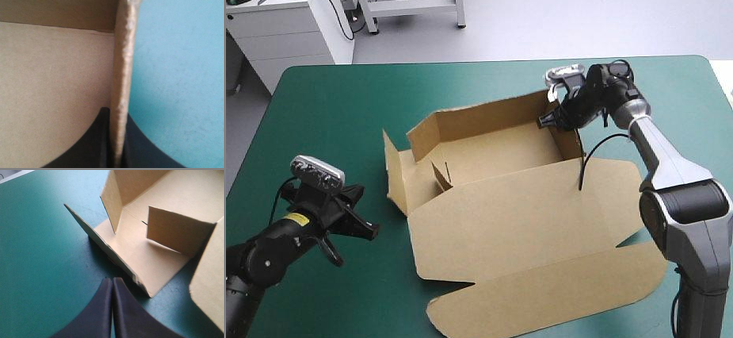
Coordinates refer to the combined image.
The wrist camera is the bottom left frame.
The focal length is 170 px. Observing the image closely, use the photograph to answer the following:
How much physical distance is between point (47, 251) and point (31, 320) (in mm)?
135

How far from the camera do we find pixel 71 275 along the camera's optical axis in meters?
0.32

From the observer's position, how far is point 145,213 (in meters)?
0.38

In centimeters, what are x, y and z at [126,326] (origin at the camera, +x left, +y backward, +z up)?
(-0.6, -6.5, -3.0)

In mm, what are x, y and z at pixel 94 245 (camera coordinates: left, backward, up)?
(34, -356, 1)

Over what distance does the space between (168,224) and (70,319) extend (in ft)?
0.71

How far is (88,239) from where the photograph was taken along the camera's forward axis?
0.37 m

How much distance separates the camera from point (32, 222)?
16.48 inches

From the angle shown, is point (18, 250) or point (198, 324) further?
point (18, 250)

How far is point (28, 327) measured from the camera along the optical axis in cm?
28.3

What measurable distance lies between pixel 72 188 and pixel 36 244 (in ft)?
0.61

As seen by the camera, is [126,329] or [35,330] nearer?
[126,329]

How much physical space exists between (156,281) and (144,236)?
9.9 centimetres

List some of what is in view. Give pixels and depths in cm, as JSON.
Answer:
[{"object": "brown box", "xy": [147, 257], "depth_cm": 32.2}, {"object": "teal-green counter", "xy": [45, 257], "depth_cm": 35.6}]

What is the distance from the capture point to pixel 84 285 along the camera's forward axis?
310 millimetres

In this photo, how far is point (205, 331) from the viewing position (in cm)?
24.5

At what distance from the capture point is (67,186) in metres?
0.48

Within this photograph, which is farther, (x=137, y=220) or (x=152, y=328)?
(x=137, y=220)
